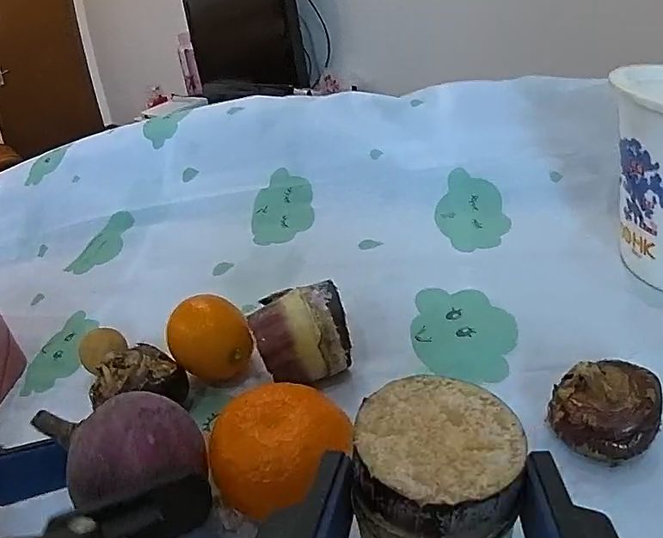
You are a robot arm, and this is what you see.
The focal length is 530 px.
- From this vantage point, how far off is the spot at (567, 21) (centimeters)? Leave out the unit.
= 106.1
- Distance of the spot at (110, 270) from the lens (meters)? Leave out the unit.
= 0.340
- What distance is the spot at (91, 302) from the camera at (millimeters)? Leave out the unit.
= 311
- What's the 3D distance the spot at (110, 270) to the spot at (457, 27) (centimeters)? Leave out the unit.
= 126.6
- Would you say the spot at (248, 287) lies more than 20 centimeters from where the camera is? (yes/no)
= Yes.
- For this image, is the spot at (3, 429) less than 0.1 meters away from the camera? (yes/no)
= No.
